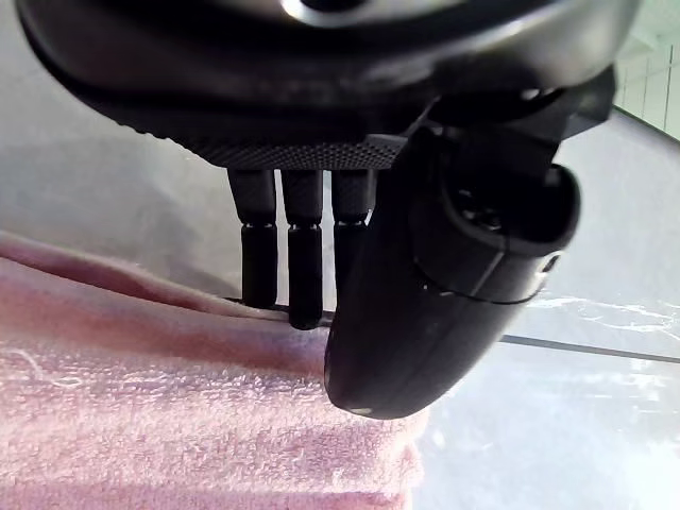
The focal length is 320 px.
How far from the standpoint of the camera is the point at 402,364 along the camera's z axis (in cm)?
8.1

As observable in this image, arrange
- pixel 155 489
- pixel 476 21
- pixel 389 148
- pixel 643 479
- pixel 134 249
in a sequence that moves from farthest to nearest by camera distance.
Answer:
1. pixel 643 479
2. pixel 134 249
3. pixel 155 489
4. pixel 389 148
5. pixel 476 21

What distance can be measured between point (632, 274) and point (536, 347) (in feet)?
0.489

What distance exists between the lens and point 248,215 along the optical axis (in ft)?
0.441

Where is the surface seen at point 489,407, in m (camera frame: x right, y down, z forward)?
(0.105, 0.109, 0.261)

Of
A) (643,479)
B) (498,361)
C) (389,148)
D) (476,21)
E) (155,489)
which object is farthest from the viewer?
(643,479)

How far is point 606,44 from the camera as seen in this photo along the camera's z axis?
4.3 cm

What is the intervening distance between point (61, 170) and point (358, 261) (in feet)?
0.586

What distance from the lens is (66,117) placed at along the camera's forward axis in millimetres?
165

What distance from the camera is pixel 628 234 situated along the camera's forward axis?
33.0 cm

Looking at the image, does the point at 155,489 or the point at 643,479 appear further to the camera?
the point at 643,479

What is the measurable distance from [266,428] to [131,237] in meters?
0.124

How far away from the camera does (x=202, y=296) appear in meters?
0.148

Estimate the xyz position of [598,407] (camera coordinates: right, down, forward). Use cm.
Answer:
(22.8, 12.9, 31.1)

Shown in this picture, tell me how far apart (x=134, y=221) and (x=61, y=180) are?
37mm

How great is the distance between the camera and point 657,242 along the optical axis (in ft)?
1.146

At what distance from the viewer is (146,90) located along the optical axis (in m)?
0.048

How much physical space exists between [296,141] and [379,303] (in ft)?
0.124

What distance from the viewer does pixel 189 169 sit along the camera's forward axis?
187mm

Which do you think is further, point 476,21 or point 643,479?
point 643,479

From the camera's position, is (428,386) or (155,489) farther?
(155,489)

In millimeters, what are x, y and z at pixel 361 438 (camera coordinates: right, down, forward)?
(3, 74, 145)

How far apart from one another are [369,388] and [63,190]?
18.3 centimetres
